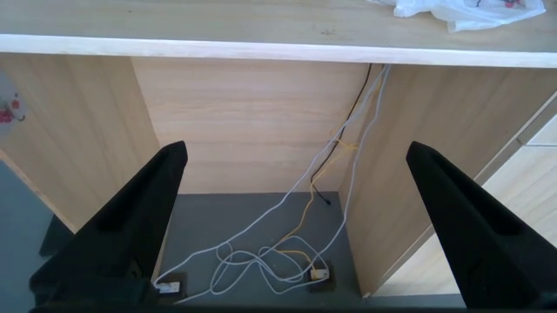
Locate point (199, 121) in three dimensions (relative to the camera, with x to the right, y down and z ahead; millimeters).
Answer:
(-281, -149, 1029)

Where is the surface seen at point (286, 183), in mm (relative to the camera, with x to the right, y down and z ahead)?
(36, 90, 1315)

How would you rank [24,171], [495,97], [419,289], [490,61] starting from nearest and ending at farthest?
[490,61], [24,171], [495,97], [419,289]

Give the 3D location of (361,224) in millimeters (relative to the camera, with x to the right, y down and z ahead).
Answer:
(315, 235, 1105)

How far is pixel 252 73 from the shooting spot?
90.4 centimetres

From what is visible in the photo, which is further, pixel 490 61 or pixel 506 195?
pixel 506 195

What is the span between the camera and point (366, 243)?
3.484 ft

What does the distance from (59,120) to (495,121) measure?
0.796 m

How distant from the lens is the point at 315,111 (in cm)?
102.4

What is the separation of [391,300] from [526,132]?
790 mm

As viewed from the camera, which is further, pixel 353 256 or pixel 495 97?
pixel 353 256

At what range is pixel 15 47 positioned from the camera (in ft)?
0.908

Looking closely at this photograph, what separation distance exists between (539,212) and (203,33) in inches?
28.84

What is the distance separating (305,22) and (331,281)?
3.376 feet

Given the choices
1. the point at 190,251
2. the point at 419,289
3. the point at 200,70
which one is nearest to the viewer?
the point at 200,70

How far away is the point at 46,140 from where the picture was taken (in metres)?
0.506

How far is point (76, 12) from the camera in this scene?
12.63 inches

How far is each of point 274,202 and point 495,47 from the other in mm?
1085

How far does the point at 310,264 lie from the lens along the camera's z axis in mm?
1156

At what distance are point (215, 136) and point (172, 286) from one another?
22.89 inches

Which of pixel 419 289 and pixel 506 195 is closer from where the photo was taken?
pixel 506 195

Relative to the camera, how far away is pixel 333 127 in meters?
1.083

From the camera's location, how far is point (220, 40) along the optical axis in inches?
11.29
